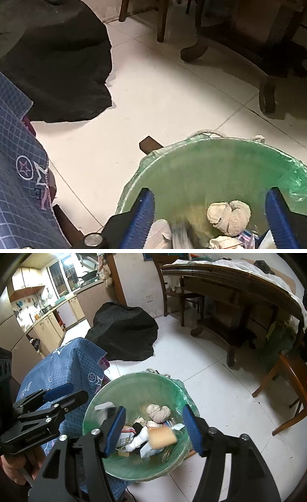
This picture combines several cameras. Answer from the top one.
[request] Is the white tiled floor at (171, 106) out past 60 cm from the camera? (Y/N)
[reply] Y
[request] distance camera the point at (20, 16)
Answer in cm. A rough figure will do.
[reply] The point at (20, 16) sits about 95 cm away.
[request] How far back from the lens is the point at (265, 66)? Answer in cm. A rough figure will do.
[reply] Its depth is about 96 cm.
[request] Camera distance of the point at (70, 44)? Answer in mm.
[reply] 1051 mm.
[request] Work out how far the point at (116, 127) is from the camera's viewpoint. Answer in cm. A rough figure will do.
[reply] Around 96 cm.
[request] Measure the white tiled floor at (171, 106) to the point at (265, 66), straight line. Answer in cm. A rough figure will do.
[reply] Approximately 45 cm.
